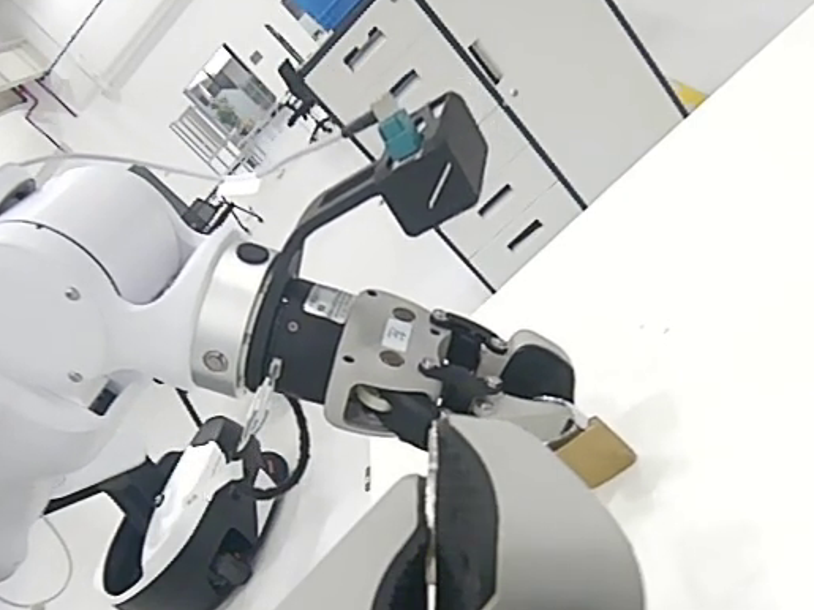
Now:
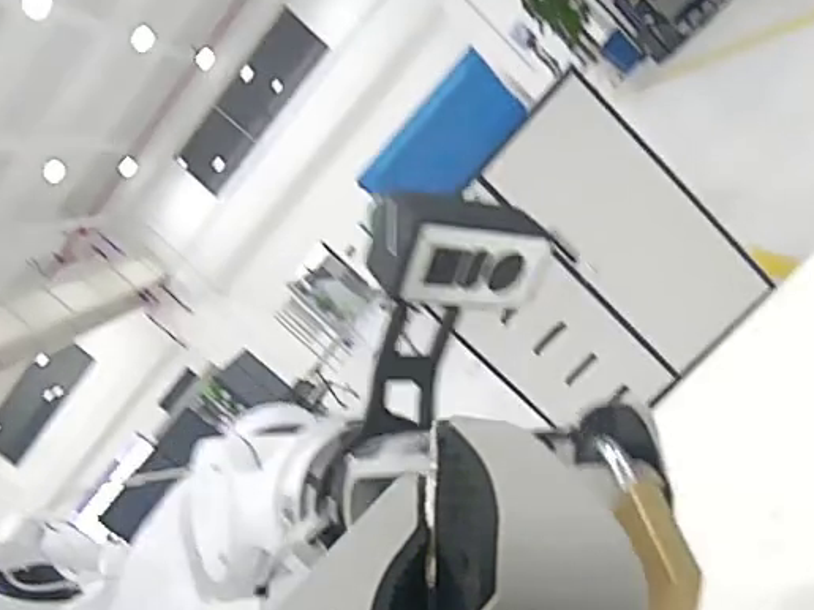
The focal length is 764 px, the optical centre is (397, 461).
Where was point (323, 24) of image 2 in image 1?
out of view
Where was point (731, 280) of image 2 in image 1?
[649, 109]
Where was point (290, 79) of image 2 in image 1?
out of view
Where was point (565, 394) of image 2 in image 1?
[479, 227]
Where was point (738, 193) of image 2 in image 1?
[665, 21]
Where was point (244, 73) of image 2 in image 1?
out of view
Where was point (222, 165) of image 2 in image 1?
out of view
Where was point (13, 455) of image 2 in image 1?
out of view
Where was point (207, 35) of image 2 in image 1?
out of view
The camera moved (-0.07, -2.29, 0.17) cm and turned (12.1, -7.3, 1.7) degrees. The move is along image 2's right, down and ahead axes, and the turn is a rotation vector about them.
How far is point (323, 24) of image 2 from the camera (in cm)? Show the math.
In image 1: out of view, so can't triangulate
Depth by eye: about 582.3 cm
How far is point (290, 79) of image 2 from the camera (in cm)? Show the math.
In image 1: out of view, so can't triangulate
Depth by eye: about 590.3 cm
